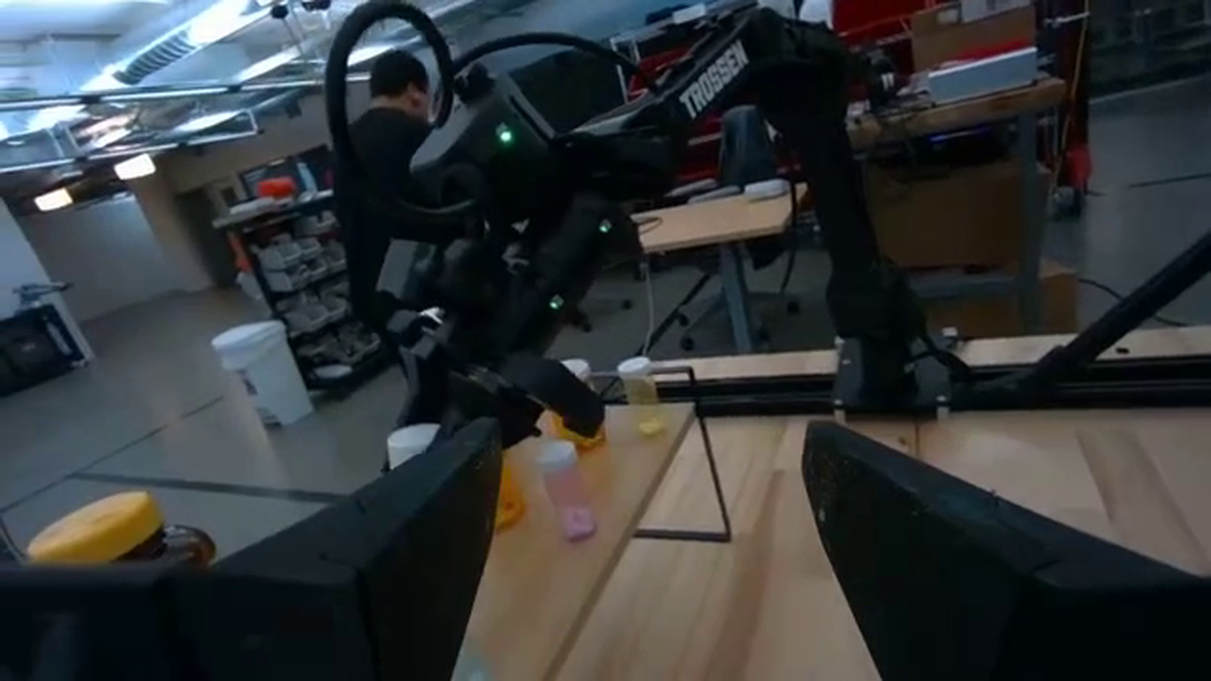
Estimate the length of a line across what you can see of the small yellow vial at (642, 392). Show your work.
True span ≈ 6.7 cm
Edges: (631, 358), (656, 433)
Span in the image = √((656 − 631)² + (433 − 358)²) = 79 px
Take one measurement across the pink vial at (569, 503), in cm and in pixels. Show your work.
True span ≈ 6.7 cm
Edges: (553, 441), (579, 539)
Span in the image = √((579 − 553)² + (539 − 441)²) = 101 px
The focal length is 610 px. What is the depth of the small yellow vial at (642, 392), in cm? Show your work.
Distance = focal length × true span / span in the image = 610 × 6.7 / 79 = 51.7 cm
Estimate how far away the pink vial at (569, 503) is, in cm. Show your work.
Distance = focal length × true span / span in the image = 610 × 6.7 / 101 = 40.5 cm
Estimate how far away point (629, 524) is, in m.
0.402
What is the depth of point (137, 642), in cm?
3.4
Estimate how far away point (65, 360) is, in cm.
509.1
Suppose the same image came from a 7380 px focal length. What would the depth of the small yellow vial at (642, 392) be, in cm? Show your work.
Distance = focal length × true span / span in the image = 7380 × 6.7 / 79 = 625.9 cm
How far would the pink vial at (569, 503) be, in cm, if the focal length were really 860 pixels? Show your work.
Distance = focal length × true span / span in the image = 860 × 6.7 / 101 = 57.0 cm
